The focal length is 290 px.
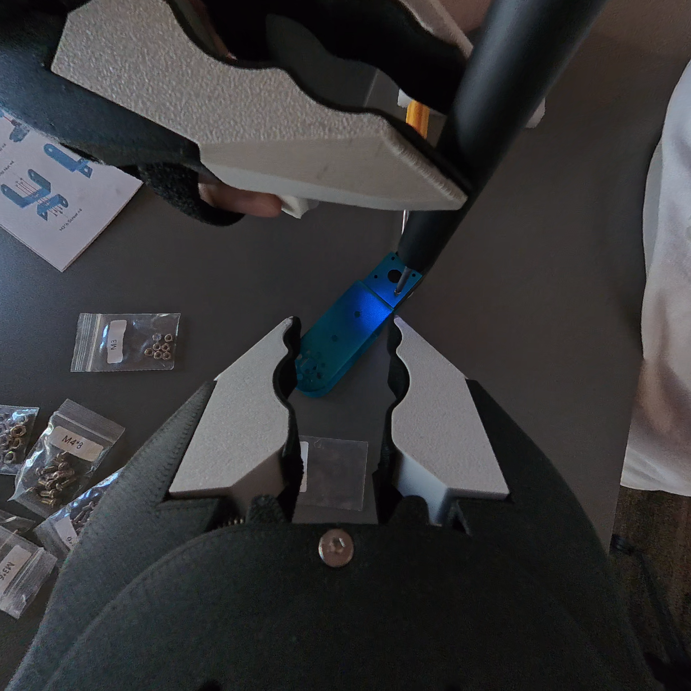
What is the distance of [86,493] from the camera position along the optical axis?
6.83 inches

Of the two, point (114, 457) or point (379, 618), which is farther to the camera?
point (114, 457)

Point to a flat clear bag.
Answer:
(333,471)

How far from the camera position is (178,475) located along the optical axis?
6.6 centimetres

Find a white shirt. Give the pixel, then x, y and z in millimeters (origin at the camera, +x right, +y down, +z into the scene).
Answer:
(665, 299), at (220, -32, 199)

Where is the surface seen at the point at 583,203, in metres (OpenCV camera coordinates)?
(0.189, -0.113, 0.231)

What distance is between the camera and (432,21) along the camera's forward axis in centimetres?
6.4

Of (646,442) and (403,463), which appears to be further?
(646,442)

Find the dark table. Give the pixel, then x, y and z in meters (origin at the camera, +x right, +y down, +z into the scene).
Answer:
[224, 284], at (-0.087, -0.044, 0.208)

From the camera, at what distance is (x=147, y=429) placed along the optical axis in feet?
0.608

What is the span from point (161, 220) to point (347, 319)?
0.172m

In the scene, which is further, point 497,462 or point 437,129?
point 437,129

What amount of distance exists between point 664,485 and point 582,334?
0.443 ft

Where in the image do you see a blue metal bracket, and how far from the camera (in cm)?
(344,336), 15.0 cm

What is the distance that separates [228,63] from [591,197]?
285 mm

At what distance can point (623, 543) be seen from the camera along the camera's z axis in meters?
1.078

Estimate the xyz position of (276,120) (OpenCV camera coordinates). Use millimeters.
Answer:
(-16, -50, 65)

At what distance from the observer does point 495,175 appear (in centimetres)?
23.4

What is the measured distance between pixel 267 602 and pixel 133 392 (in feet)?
0.637

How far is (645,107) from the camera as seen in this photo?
9.91 inches

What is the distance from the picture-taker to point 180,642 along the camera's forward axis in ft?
0.133

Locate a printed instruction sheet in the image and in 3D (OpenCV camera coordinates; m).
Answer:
[56,194], at (-0.216, -0.113, 0.216)
